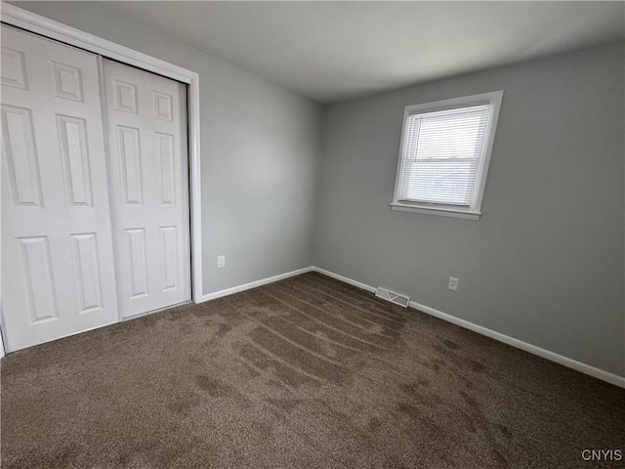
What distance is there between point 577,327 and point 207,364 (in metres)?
2.76

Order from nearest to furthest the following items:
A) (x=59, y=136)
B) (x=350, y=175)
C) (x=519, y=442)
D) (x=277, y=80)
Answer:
1. (x=519, y=442)
2. (x=59, y=136)
3. (x=277, y=80)
4. (x=350, y=175)

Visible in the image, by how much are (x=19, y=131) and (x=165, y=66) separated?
106 centimetres

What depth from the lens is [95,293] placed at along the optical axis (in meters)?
1.92

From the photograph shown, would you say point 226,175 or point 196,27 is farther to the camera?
point 226,175

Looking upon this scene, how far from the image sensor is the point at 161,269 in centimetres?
227

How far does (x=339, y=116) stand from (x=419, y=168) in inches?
51.5

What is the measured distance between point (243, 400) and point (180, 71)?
2514 mm

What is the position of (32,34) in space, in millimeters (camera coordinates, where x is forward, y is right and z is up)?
(1484, -1704, 1216)

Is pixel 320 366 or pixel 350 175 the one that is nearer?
pixel 320 366

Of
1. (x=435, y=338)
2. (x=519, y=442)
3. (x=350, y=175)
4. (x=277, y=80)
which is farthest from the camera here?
(x=350, y=175)

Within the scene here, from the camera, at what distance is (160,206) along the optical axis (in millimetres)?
2162

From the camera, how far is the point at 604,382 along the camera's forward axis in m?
1.76

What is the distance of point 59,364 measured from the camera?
1584mm

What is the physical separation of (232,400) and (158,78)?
8.05ft

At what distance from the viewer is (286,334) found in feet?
6.84

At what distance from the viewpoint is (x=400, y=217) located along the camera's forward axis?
2.74 metres

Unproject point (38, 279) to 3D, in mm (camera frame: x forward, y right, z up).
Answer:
(1683, -1891, -313)

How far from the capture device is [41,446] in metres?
1.11

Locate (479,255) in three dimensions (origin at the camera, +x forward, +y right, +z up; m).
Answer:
(2.26, 1.55, -0.19)

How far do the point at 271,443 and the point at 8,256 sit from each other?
199cm

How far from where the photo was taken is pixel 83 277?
185cm

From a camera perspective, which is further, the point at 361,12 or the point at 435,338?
the point at 435,338
